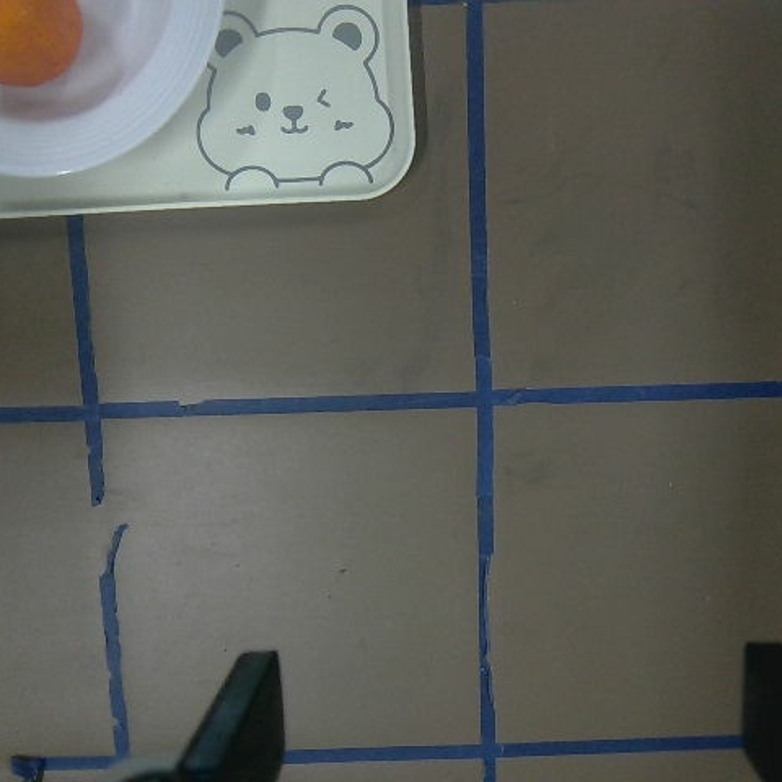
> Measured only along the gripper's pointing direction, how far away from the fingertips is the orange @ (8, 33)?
26 cm in the pointing direction.
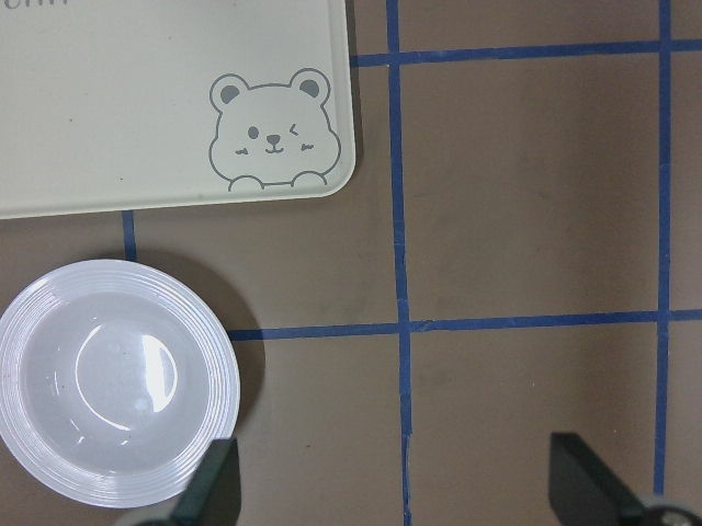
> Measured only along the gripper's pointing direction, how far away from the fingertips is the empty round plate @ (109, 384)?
30 cm in the pointing direction.
